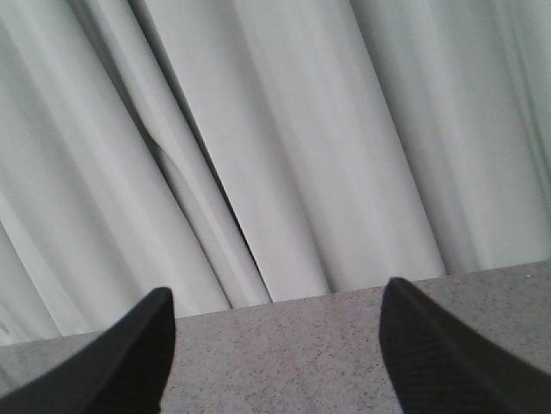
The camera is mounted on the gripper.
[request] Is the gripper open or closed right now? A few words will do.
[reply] It is open.
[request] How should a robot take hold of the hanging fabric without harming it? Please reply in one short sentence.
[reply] Pinch a loose fold gently and avoid tugging hard on it.
[request] Next, the distance between point 355,64 and the pleated pale curtain at 284,147. [centimetres] Answer in a sentence.
[reply] Point 355,64 and the pleated pale curtain at 284,147 sit about 14.8 cm from each other.
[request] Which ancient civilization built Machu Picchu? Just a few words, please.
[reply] The Inca
[request] Which one is more in the foreground, point 430,20 or point 26,73? Answer in a sentence.
[reply] Weighing point 430,20 against point 26,73 for camera distance, the nearer is point 430,20.
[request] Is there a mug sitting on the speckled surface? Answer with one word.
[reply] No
